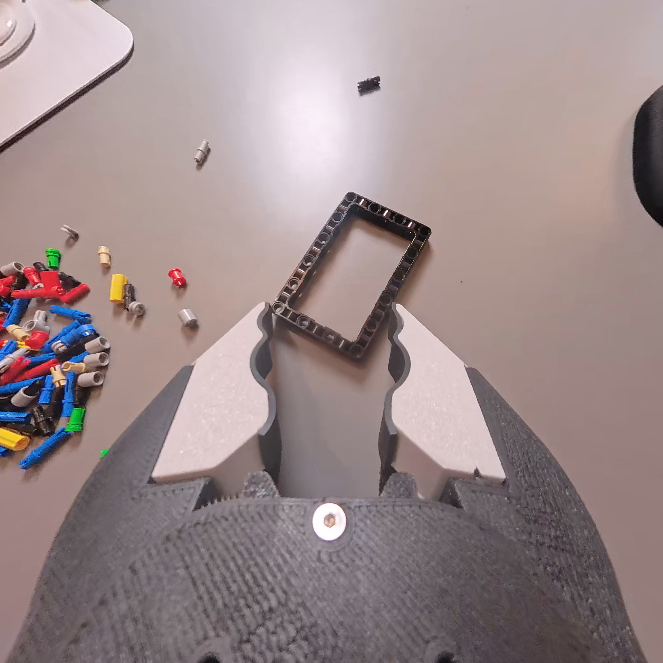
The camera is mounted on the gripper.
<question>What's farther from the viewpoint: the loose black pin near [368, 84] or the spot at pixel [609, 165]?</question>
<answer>the loose black pin near [368, 84]</answer>
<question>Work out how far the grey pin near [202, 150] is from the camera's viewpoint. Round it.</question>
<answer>about 19 cm</answer>
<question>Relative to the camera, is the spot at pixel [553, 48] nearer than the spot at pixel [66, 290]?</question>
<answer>no</answer>
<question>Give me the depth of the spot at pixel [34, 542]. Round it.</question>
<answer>about 13 cm</answer>
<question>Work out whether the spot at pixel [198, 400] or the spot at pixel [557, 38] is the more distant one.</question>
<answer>the spot at pixel [557, 38]</answer>
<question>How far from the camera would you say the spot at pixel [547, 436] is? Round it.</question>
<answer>about 13 cm</answer>
